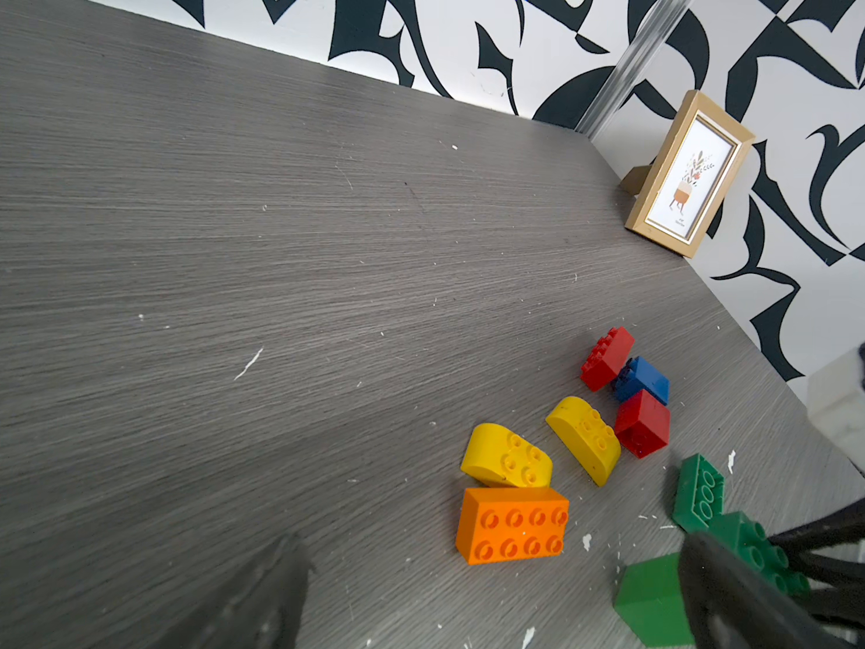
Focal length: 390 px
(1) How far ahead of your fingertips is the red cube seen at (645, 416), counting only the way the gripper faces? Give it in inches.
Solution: It's 8.0 inches.
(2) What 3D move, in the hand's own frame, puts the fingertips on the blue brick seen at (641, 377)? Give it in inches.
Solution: The TCP reaches the blue brick seen at (641, 377) after a tool-frame translation of 5.5 inches to the right, 4.1 inches down and 9.4 inches forward.
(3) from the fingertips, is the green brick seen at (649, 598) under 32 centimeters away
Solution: yes
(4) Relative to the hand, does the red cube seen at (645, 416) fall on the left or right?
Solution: Right, judging by the image.
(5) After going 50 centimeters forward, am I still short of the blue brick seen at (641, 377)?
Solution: no
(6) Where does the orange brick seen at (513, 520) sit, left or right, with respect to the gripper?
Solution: From what I can see, right.
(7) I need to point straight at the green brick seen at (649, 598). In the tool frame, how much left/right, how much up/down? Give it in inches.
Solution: Shift 3.8 inches to the right and 5.8 inches down.
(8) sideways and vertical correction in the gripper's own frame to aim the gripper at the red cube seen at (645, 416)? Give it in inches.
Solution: Aligning the claw with the red cube seen at (645, 416) in gripper coordinates takes 5.2 inches to the right and 4.6 inches down.
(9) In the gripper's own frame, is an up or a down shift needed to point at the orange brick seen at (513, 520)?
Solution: Shift down.
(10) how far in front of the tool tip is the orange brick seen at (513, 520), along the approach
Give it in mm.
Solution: Looks like 89 millimeters.
